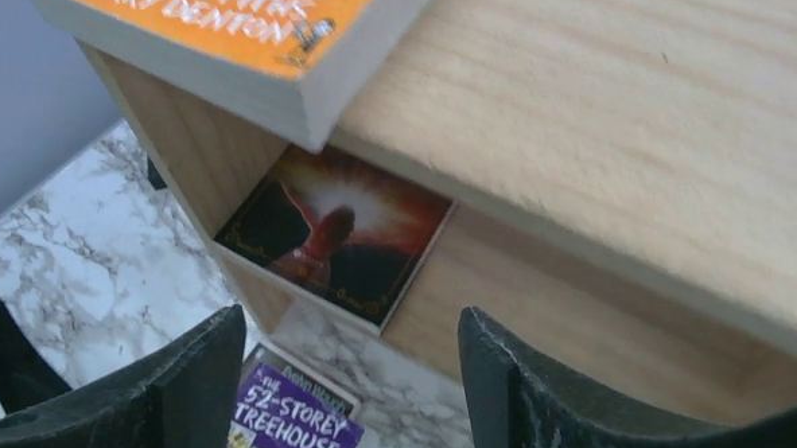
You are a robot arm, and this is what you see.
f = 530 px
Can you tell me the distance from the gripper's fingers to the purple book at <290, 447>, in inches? 15.4 in in a straight line.
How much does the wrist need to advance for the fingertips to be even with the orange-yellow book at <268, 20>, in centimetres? About 8.6 cm along the axis.
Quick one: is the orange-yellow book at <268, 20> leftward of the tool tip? Yes
